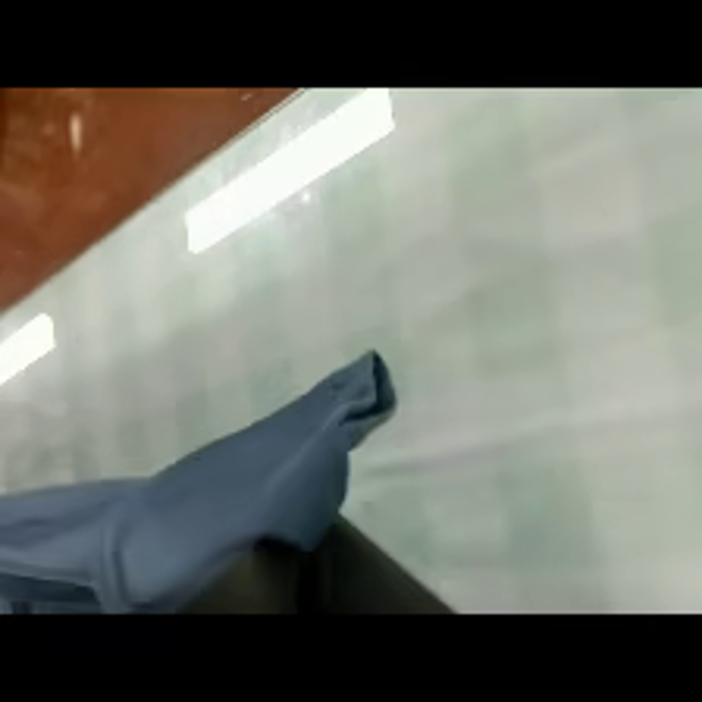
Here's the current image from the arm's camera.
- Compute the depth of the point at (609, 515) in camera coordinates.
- 27.4 centimetres
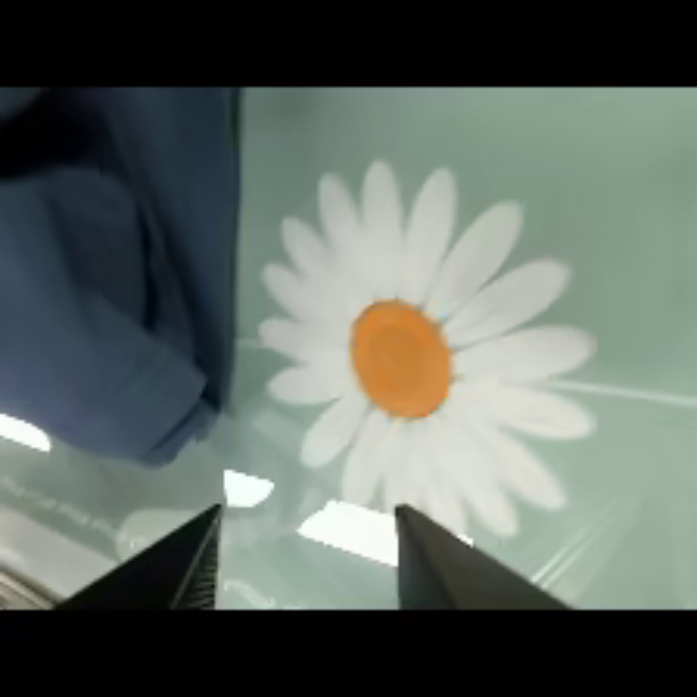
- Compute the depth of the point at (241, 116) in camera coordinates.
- 24.8 centimetres
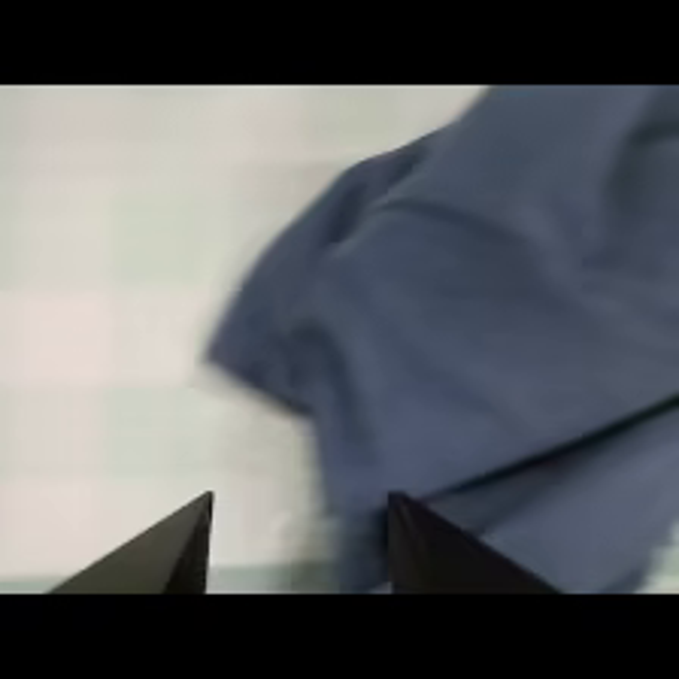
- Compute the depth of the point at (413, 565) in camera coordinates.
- 16.9 centimetres
